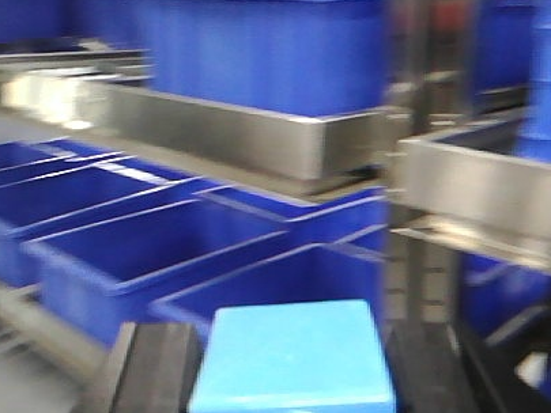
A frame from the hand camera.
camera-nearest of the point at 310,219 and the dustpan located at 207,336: No dustpan in this image
